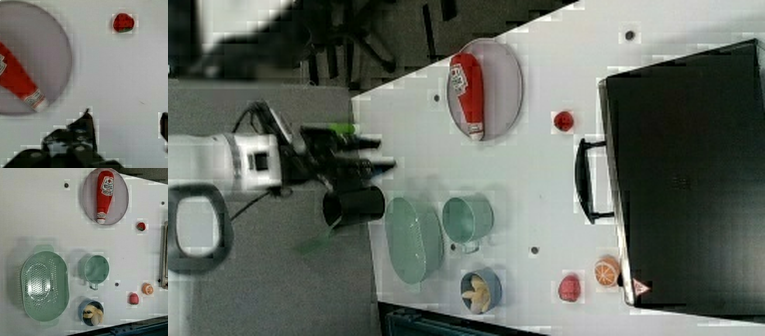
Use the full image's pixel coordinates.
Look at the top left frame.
Along the viewing direction, how far away is the surface at [105, 15]?
A) 0.55 metres
B) 0.27 metres
C) 0.13 metres
D) 0.07 metres
Answer:
A)
Nearer to camera: the red plastic ketchup bottle at [1, 69], or the surface at [116, 68]?
A) the surface at [116, 68]
B) the red plastic ketchup bottle at [1, 69]
Answer:
B)
How far does the camera sit from the round grey plate at [54, 43]?
A) 0.53 metres
B) 1.31 metres
C) 2.05 metres
D) 0.83 metres
Answer:
A)
